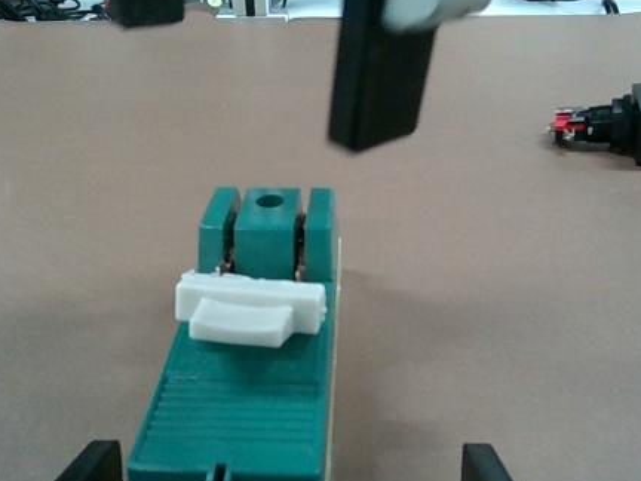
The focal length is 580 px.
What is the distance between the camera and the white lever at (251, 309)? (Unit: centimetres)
Roughly 14.2cm.

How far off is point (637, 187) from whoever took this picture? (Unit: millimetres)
Roughly 296mm.

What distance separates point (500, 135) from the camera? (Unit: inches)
Roughly 14.1in.

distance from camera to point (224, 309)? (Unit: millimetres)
Roughly 141mm.

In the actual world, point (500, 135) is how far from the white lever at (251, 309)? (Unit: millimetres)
Roughly 265mm.

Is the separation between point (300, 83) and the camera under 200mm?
No.

